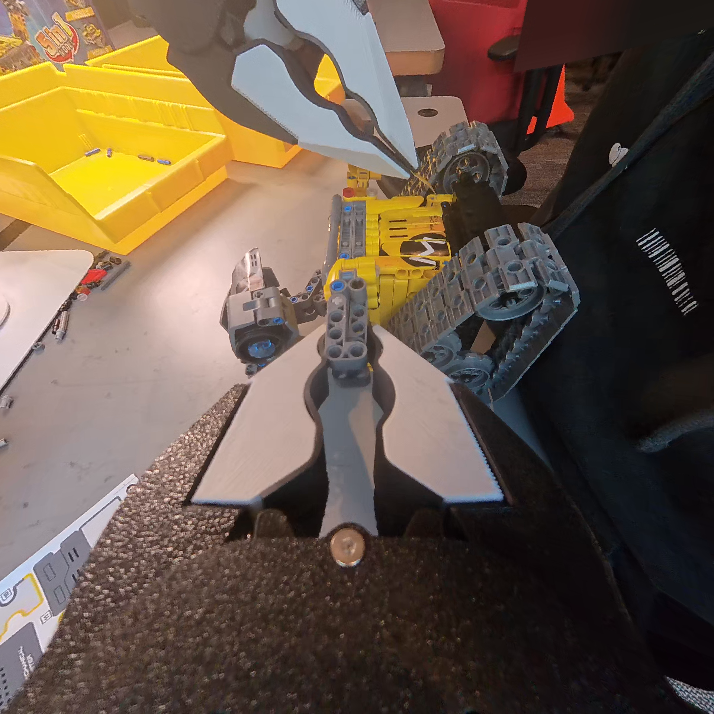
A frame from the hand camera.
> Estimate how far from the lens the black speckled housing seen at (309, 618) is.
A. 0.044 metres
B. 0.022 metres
A
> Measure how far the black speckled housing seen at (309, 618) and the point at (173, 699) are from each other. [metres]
0.018 metres
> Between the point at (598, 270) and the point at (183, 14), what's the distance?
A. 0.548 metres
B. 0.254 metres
B
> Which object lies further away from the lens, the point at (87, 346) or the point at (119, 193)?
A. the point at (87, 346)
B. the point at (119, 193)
B
